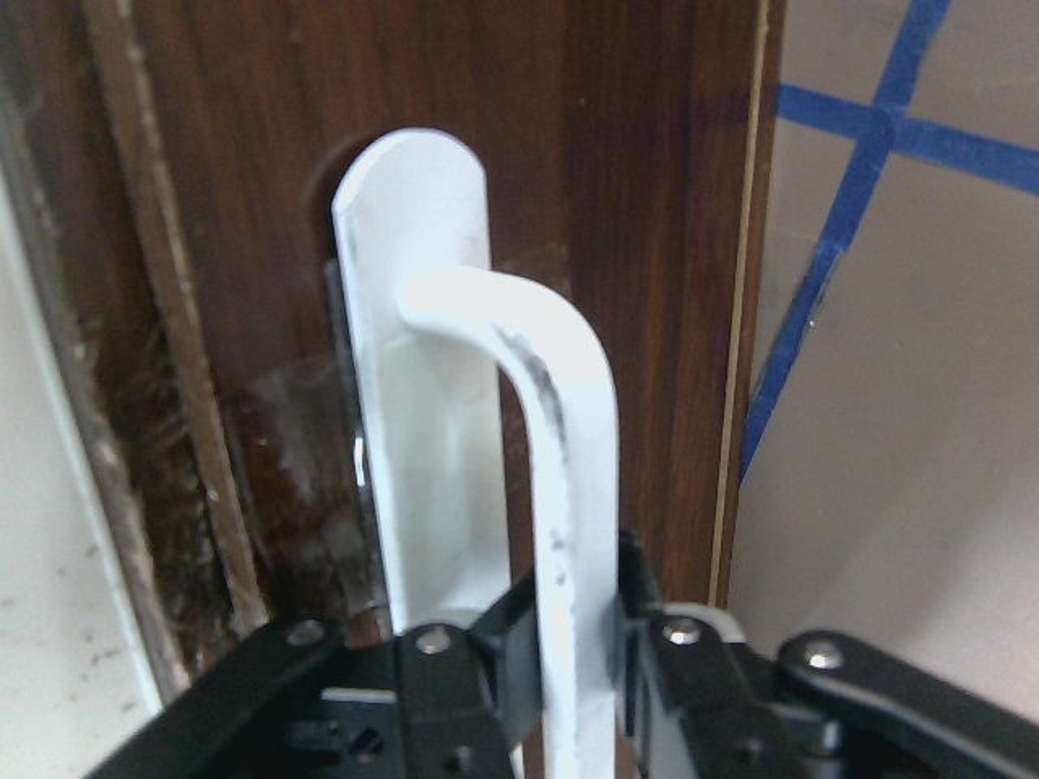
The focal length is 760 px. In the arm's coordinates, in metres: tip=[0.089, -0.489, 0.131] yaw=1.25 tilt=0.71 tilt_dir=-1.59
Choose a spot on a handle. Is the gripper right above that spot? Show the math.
Handle: pixel (552, 421)
Going straight down, the gripper lands at: (824, 380)
Error right in the picture ~ 0.014 m (as if seen from straight overhead; perspective puts the point's pixel left of the landing spot)
Error up in the picture ~ 0.049 m (as if seen from straight overhead; perspective puts the point's pixel below the landing spot)
Picture right, in the arm's axes = (cos(yaw), sin(yaw)) = (cos(1.25), sin(1.25)) = (0.315, 0.949)
Picture up, in the arm's axes = (-sin(yaw), cos(yaw)) = (-0.949, 0.315)
Move = error right * picture right + error up * picture up = 0.014 * (0.315, 0.949) + 0.049 * (-0.949, 0.315) = (-0.042, 0.029) m
Goal = tip + move = (0.089, -0.489) + (-0.042, 0.029) = (0.047, -0.460) m
Length of the move = sqrt((-0.042)**2 + 0.029**2) = 0.051 m
Lined up (within 0.02 m)? 0.051 >= 0.02, so no
